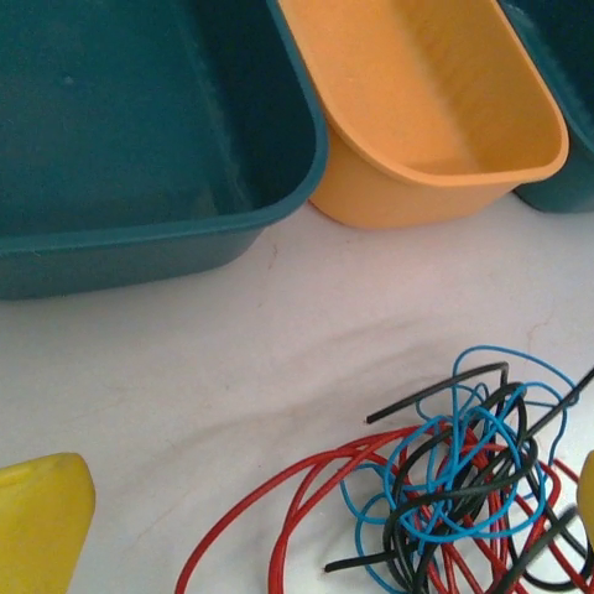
Moving the yellow bin near x=444, y=118 away from the photo's centre by pushing: which side is the pusher on, left or right?
Answer: left
Were the dark teal bin near x=118, y=142 exchanged with an item placed at the very middle of the picture, in which direction, left or right, would the dark teal bin near x=118, y=142 be carried?
Answer: right
Which side of centre, right or left, is the only one the part of the dark teal bin near x=118, y=142 is absent from?
Answer: right
